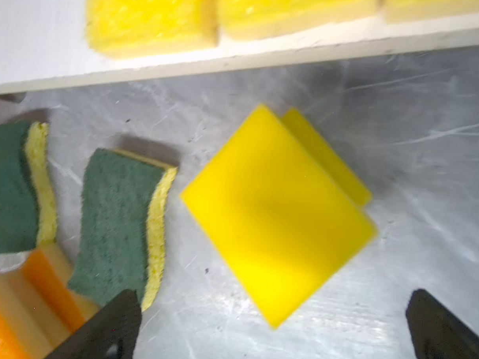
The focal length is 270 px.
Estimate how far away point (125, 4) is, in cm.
13.4
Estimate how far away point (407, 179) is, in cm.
17.1
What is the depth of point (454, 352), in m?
0.071
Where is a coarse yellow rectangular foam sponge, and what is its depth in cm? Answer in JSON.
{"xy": [150, 7], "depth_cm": 12.9}
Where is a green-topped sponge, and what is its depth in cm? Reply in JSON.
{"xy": [15, 194], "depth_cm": 23.8}
